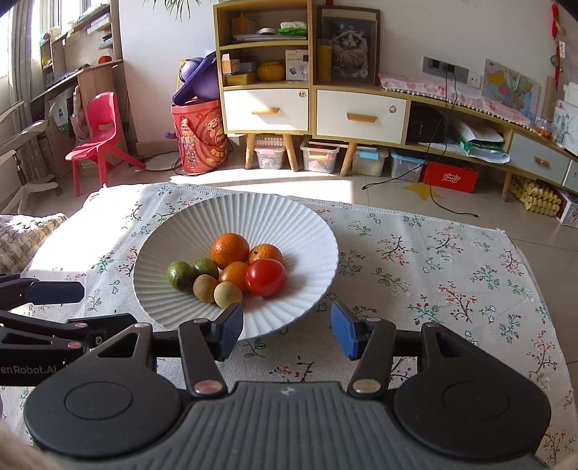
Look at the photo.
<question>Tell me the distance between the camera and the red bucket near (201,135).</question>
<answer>44.5 inches</answer>
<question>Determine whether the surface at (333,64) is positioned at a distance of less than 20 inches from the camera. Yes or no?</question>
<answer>no</answer>
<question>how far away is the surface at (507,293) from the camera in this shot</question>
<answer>10.1 inches</answer>
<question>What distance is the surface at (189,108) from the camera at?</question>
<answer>40.9 inches</answer>
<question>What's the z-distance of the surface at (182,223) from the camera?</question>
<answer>12.2 inches</answer>
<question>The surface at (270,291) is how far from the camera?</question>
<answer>9.3 inches</answer>
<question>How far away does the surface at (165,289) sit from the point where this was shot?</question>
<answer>9.6 inches</answer>
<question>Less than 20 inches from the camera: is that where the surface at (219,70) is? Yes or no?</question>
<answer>no</answer>
